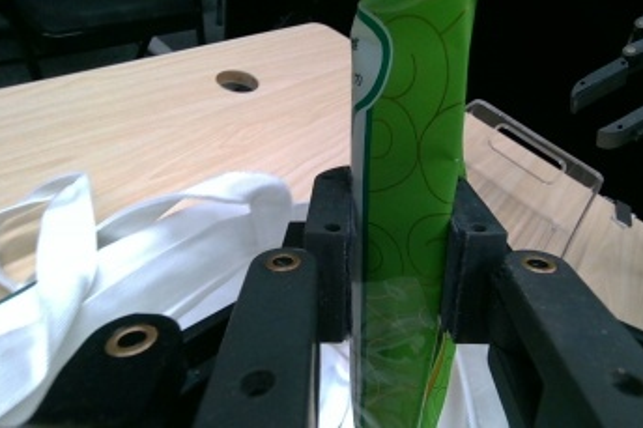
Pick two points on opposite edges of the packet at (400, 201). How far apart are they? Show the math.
Real size ≈ 2.0 cm
Edge pixels: (353, 199), (450, 205)
Size in the image = √((450 − 353)² + (205 − 199)²) = 97 px
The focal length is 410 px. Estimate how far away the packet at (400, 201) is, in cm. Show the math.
Distance = focal length × real size / size in the image = 410 × 2.0 / 97 = 8.5 cm
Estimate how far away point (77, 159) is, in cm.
33.1
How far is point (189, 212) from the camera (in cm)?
22.2
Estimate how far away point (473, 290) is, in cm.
8.4
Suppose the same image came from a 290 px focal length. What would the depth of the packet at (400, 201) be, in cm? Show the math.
Distance = focal length × real size / size in the image = 290 × 2.0 / 97 = 6.0 cm
